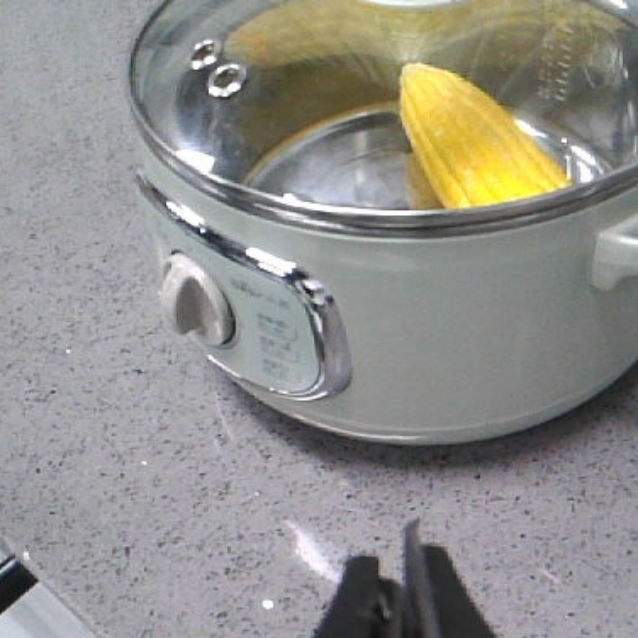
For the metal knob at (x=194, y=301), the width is 4 cm.
